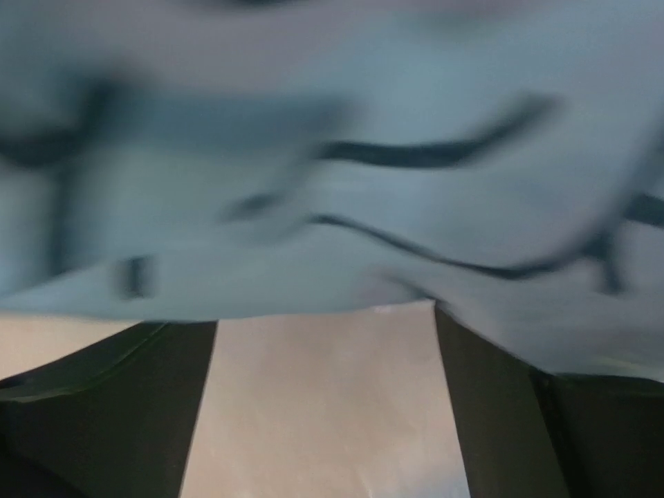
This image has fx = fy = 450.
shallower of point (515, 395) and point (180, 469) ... Point (515, 395).
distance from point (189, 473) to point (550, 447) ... 22.2 cm.
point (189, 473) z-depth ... 24.1 cm.
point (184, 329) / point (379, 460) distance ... 16.0 cm.
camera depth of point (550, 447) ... 7.2 cm.
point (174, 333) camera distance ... 11.5 cm.
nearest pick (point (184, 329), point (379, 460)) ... Point (184, 329).
